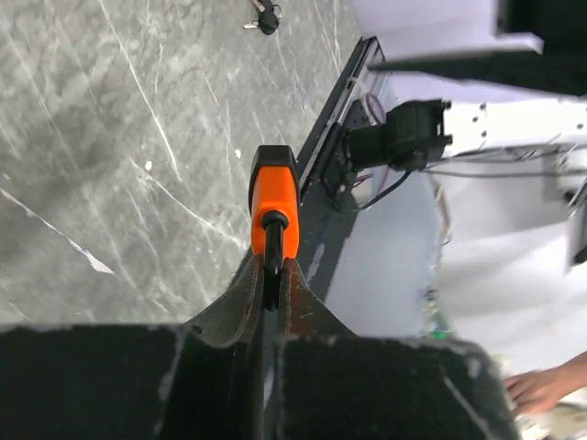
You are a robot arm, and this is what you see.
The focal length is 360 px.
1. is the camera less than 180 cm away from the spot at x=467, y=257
yes
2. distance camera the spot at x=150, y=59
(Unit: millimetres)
Somewhere near 299 mm.
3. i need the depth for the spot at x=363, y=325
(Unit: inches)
22.6 in.
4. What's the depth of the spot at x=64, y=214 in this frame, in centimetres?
I'd say 23.9 cm.
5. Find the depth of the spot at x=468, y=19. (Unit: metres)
Approximately 0.623 m.
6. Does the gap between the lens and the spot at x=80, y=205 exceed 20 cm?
yes
